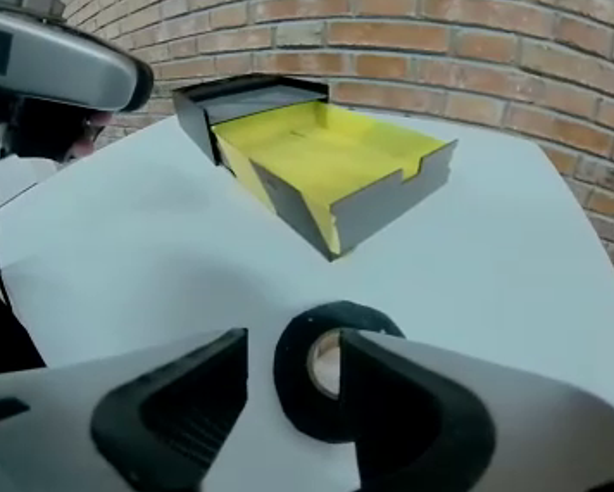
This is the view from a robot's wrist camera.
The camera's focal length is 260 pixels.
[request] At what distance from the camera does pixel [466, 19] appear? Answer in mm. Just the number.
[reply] 301
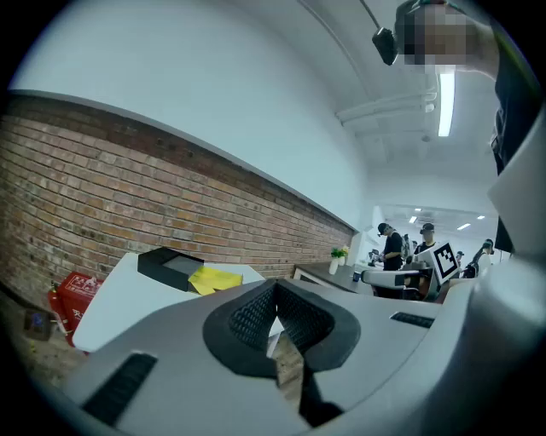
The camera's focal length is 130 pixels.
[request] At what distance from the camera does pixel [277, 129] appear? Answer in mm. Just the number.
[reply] 839
